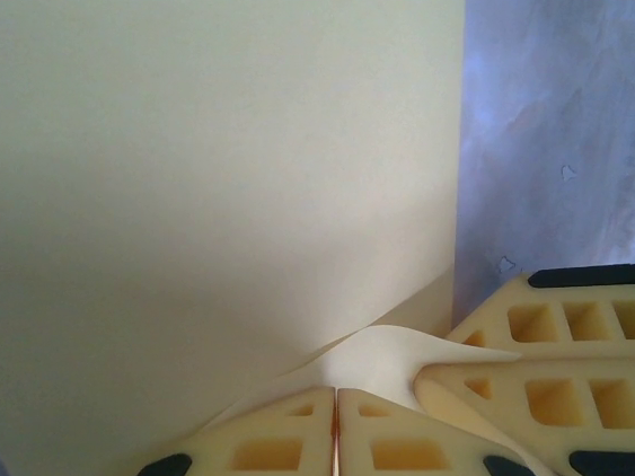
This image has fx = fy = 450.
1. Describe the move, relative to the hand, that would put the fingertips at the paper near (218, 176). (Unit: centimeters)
left: 1.8cm; up: 5.2cm; back: 0.5cm
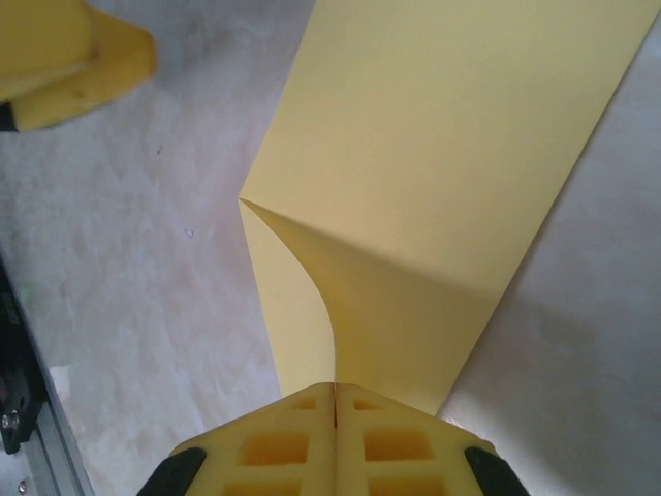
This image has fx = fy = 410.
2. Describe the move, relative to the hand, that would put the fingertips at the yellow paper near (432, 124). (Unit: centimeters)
right: 3.1cm; up: 5.3cm; forward: 6.3cm
